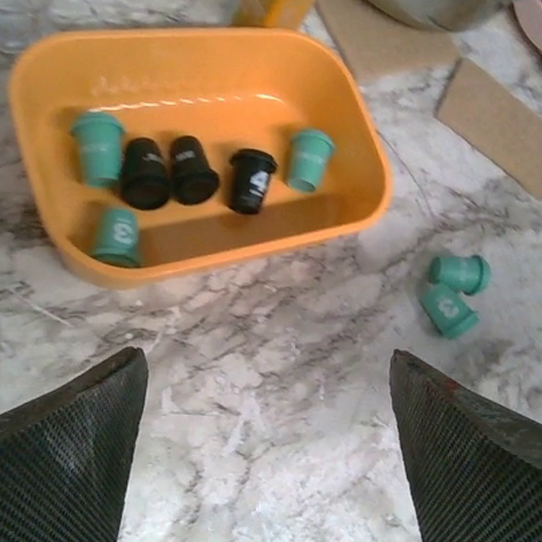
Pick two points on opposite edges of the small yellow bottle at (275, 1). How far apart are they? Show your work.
Physical size ≈ 5.9 cm
Endpoints: (240, 1), (314, 1)
Apparent size = 314 − 240 = 74 px
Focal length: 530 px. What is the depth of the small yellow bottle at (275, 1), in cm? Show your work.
Distance = focal length × physical size / apparent size = 530 × 5.9 / 74 = 42.3 cm
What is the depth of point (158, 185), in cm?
34.6
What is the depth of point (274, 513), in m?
0.350
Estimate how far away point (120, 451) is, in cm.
12.4
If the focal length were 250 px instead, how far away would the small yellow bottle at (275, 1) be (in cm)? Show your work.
Distance = focal length × physical size / apparent size = 250 × 5.9 / 74 = 19.9 cm
